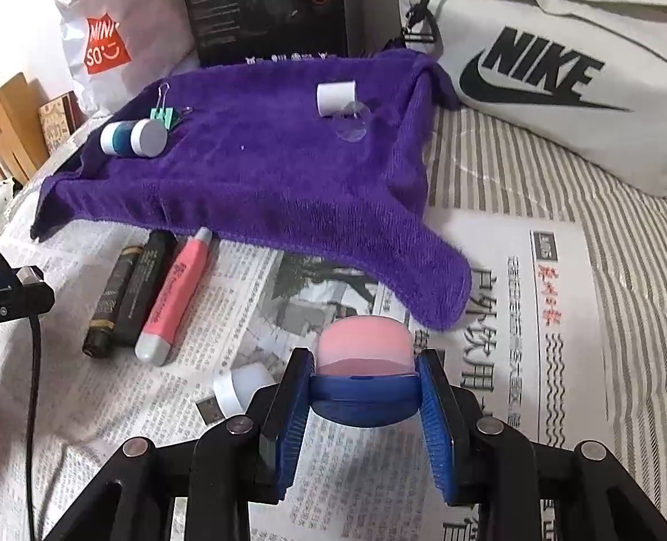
**Say whether pixel column 302, row 486 sits closer to the lens than pixel column 221, row 212 does.
A. Yes
B. No**
A.

**For this image, is pixel column 263, row 454 less than 3 cm away from the camera?
A. Yes
B. No**
B.

**how far is it pixel column 484, row 36 to pixel column 164, row 279
A. 28.5 cm
B. 59.0 cm**
A.

**Depth comparison between pixel column 484, row 36 and pixel column 275, row 313: which is farther?
A. pixel column 275, row 313
B. pixel column 484, row 36**
B.

